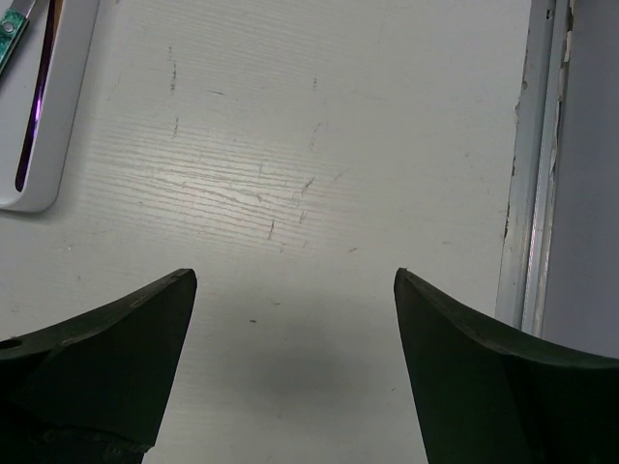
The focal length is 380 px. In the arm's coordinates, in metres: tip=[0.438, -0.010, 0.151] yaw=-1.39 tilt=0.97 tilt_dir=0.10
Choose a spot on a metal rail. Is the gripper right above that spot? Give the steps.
Metal rail: at (534, 193)
Where the gripper would land: (279, 273)
Error right in the image ≈ 0.219 m
Error up in the image ≈ 0.071 m
Image right, in the arm's axes = (cos(yaw), sin(yaw)) = (cos(-1.39), sin(-1.39)) = (0.180, -0.984)
Image up, in the arm's axes = (-sin(yaw), cos(yaw)) = (0.984, 0.180)
Move = error right * image right + error up * image up = 0.219 * (0.180, -0.984) + 0.071 * (0.984, 0.180) = (0.109, -0.203) m
New position = tip + move = (0.438, -0.010) + (0.109, -0.203) = (0.547, -0.213) m
Length of the move = sqrt(0.109^2 + (-0.203)^2) = 0.230 m
Lined up (within 0.02 m)? 0.230 >= 0.02, so no
